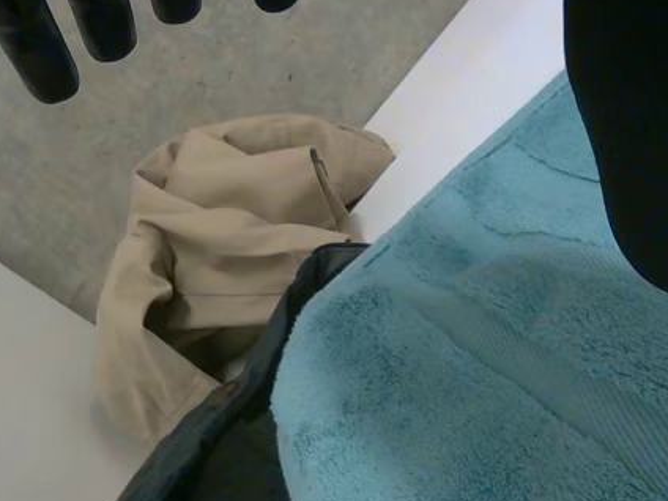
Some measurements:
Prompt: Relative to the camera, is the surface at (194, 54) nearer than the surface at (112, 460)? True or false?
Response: False.

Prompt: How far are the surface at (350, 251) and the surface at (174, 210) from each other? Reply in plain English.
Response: I get 0.153 m.

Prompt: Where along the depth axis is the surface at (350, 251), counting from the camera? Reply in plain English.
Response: I'd say 0.374 m.

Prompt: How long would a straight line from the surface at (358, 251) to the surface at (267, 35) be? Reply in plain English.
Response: Roughly 0.382 m in a straight line.

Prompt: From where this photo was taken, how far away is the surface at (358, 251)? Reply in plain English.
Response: 0.369 m, roughly.

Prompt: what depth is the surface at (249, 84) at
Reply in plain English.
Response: 0.669 m or so.

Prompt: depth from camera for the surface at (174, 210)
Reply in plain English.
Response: Approximately 0.451 m.

